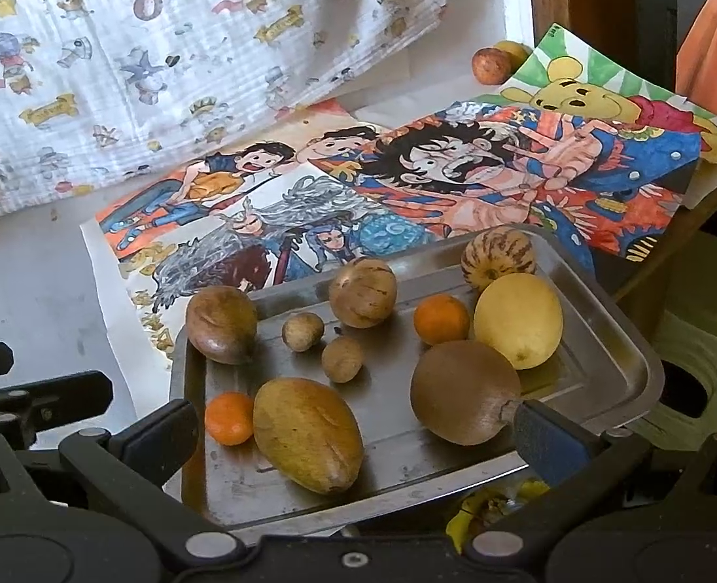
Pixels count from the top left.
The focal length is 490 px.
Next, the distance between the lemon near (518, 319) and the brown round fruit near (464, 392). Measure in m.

0.057 m

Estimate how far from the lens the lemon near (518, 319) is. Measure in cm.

26.9 cm

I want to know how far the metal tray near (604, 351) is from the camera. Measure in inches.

11.3 in

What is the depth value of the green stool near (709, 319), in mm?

610 mm

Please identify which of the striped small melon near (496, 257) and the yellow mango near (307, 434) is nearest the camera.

the yellow mango

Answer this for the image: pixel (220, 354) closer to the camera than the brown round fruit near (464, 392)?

nope

